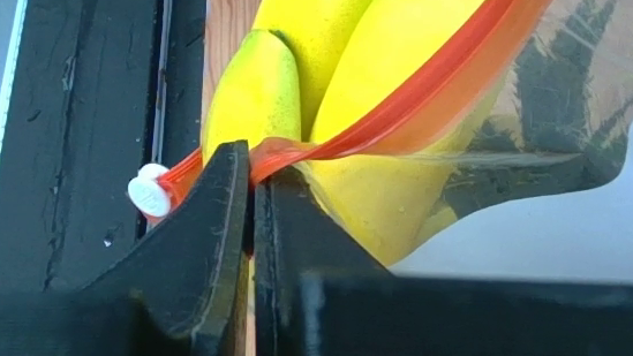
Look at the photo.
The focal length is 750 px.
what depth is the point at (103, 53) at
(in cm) 50.0 cm or so.
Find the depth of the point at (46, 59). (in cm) It's about 51.6 cm away.
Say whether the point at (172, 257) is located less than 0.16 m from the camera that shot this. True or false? True
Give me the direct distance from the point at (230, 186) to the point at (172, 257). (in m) Roughly 0.031 m.
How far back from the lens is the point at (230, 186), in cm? Around 12.2 cm.
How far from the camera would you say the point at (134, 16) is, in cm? The camera is 50.3 cm from the point at (134, 16).
